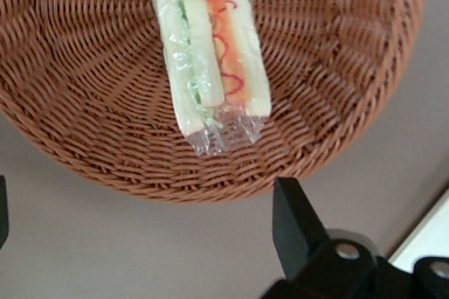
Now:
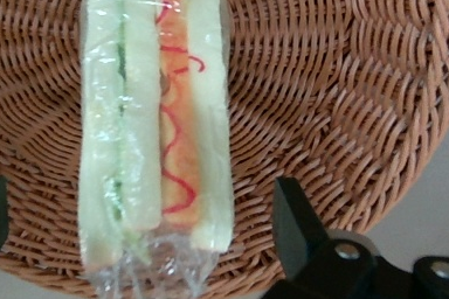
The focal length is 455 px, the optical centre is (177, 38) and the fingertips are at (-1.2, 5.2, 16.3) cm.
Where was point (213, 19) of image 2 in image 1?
out of view
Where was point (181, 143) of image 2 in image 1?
[229, 53]
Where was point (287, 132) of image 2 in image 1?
[308, 57]
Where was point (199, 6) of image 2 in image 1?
out of view
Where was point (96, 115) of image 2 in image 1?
[173, 45]
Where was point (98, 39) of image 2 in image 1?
out of view
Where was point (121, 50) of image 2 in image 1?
[181, 4]
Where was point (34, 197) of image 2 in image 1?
[127, 138]
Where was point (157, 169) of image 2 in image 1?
[217, 70]
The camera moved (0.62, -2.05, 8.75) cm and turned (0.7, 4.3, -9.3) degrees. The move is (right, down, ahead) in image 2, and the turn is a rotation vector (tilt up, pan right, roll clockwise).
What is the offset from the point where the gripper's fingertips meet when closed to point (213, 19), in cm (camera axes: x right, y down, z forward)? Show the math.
Match in image 1: out of view, so can't triangulate
Depth by eye ≈ 16.1 cm
Right of the camera = (x − centre x) × depth ÷ focal length = (213 − 177) × 16.1 ÷ 455 = 1.3 cm
Down from the camera = (y − centre y) × depth ÷ focal length = (19 − 38) × 16.1 ÷ 455 = -0.7 cm
From the fingertips = (right, down, depth) − fingertips = (1.3, -0.7, 16.1) − (-1.2, 5.2, 16.3) = (2.5, -5.9, -0.2) cm
Is that point where the fingertips would close? no
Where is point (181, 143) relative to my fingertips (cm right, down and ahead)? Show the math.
Match in image 1: (229, 53)
Lens distortion: small
With the camera's turn undone = (229, 53) rotated by (-0.7, -4.3, 9.3) degrees = (191, 64)
Shift in y = 64 − 143 = -79 px
Pixels from centre = 64 − 38 = 26 px
Depth = (focal length × move down − pixels from centre × move ahead) ÷ shift = (455 × (-2.05) − 26 × 8.75) ÷ (-79) = (-932.75 − 227.5) ÷ (-79) = -1160.25 ÷ (-79) = 14.7 cm
Right of the camera = (x − centre x) × depth ÷ focal length = (181 − 177) × 14.7 ÷ 455 = 0.1 cm
Down from the camera = (y − centre y) × depth ÷ focal length = (143 − 38) × 14.7 ÷ 455 = 3.4 cm
From the fingertips = (right, down, depth) − fingertips = (0.1, 3.4, 14.7) − (-1.2, 5.2, 16.3) = (1.3, -1.8, -1.6) cm
Is that point where the fingertips would close? no
